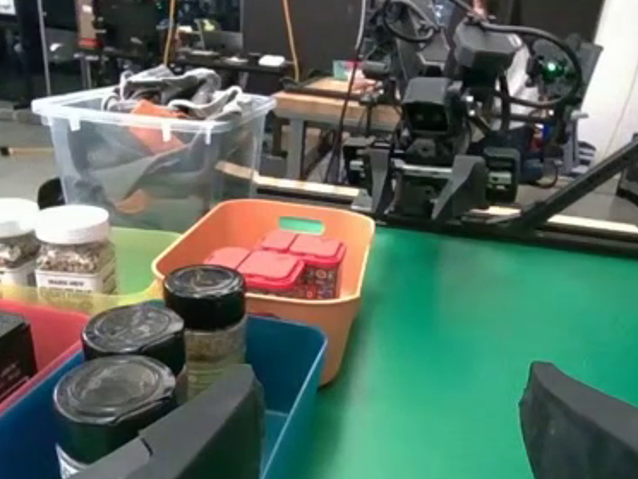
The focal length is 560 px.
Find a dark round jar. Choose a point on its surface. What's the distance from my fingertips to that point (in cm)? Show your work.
Where the fingertips would meet: at (390, 394), depth: about 11.0 cm
Dark round jar: at (115, 394), depth: about 20.3 cm
Ahead = object depth - fingertip depth = 20.3 - 11.0 = 9.3 cm
Right of the fingertips: about -9.2 cm
Down from the fingertips: about 1.6 cm
Total distance = sqrt(ahead^2 + right^2 + down^2) = sqrt(9.3^2 + (-9.2)^2 + 1.6^2) = 13.2 cm
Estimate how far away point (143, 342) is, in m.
0.238
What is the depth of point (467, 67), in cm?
54.1
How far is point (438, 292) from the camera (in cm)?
55.1
